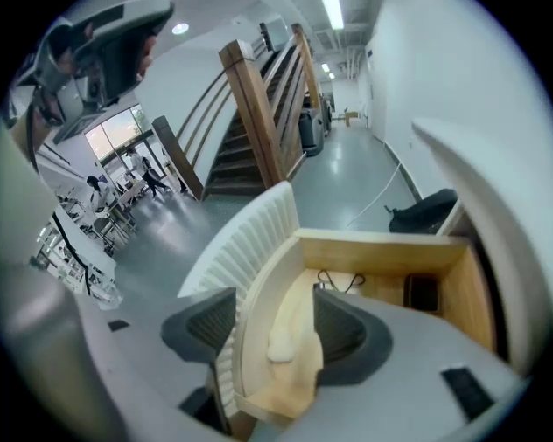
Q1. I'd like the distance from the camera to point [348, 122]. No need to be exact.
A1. 340 cm.

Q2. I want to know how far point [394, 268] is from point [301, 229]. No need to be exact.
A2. 17 cm.

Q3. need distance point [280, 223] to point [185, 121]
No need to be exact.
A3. 226 cm.

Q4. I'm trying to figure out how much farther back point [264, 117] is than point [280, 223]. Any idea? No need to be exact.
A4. 57 cm.

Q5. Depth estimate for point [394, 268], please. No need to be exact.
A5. 17 cm.

